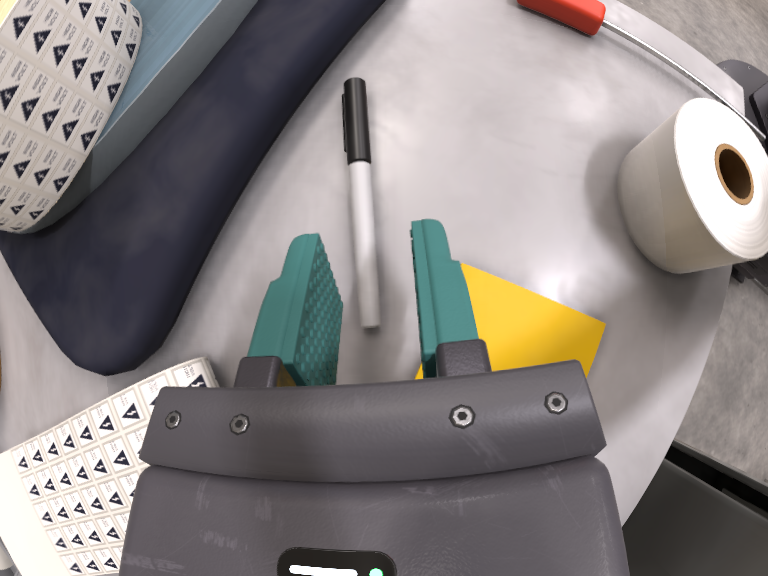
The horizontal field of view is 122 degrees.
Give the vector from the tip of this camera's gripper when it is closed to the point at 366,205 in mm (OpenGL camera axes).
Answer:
(-5, 34, -45)

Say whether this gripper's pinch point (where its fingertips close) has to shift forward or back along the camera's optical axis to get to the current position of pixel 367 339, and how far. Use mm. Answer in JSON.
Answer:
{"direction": "forward", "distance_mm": 51}

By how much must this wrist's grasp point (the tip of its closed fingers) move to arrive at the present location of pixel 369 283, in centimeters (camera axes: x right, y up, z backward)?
(-0.3, -0.5, -4.2)

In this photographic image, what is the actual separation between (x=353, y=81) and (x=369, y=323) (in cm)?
13.4

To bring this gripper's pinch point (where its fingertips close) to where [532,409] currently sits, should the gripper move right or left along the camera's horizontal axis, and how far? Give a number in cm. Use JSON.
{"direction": "right", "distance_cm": 3.1}

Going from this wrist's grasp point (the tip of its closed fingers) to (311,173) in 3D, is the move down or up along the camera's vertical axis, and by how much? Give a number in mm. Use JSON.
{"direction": "up", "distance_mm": 57}

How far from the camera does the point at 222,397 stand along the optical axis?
0.069 metres

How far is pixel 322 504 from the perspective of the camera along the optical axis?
2.02 inches

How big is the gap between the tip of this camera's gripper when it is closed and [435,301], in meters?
0.047

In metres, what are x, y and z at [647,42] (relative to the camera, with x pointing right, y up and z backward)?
(0.199, 0.185, -0.174)

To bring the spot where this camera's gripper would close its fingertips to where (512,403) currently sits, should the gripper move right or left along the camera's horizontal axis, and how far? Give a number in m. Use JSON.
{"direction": "right", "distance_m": 0.027}

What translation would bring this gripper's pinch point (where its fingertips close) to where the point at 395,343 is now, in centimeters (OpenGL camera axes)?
(1.0, -3.6, -4.9)

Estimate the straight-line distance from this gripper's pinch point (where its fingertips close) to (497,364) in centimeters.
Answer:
8.2

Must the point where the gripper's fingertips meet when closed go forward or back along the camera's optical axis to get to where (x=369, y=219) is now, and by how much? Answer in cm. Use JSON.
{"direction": "forward", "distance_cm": 4.5}

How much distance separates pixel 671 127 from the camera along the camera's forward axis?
0.116 metres

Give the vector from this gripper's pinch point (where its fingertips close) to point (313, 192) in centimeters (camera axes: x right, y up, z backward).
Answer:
(-3.5, 4.5, -6.0)

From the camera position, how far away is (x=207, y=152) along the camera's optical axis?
16.2cm

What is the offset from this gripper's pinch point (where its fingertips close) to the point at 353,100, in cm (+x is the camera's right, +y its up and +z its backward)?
(-1.3, 9.5, -4.8)
